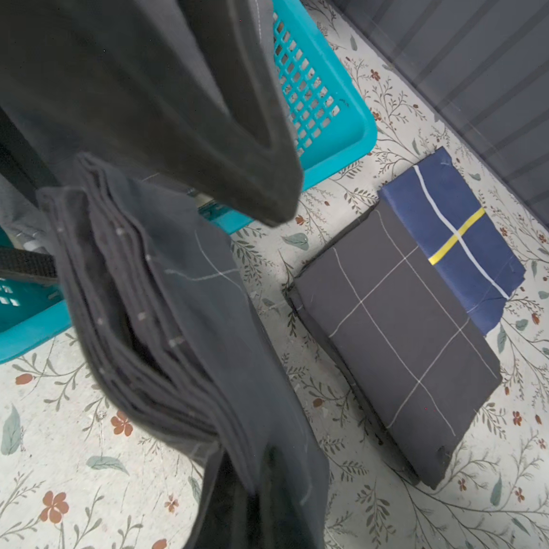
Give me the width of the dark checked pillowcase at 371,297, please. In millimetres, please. Around 235 millimetres.
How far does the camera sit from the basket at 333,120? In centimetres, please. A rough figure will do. Around 31 centimetres.
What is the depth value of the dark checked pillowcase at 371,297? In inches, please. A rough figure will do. Around 14 inches.
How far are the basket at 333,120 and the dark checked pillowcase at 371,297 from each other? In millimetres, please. Around 172 millimetres.
